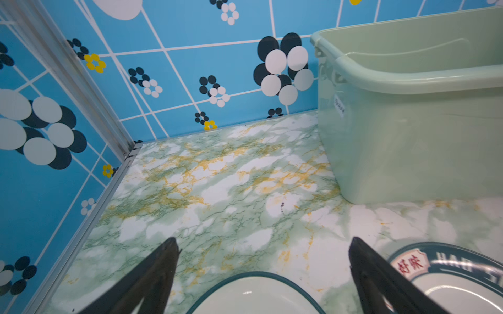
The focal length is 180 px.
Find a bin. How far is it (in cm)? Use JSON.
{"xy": [411, 75], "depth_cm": 14.3}
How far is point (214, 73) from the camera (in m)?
0.445
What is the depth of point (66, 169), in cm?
33.3
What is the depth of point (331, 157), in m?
0.318
